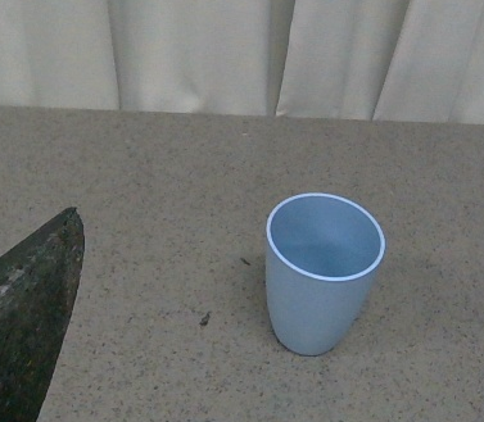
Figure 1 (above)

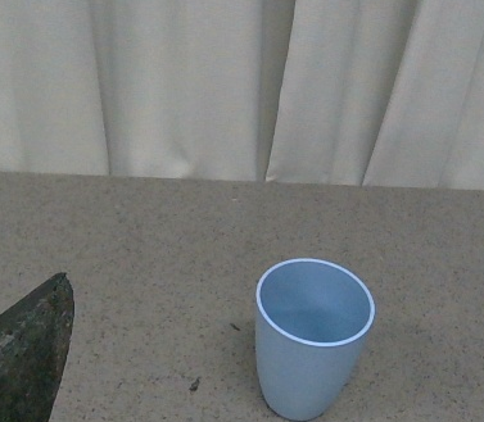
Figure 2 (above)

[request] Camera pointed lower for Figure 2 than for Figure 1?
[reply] No.
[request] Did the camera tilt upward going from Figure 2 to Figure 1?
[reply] No.
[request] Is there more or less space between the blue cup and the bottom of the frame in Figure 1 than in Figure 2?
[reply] More.
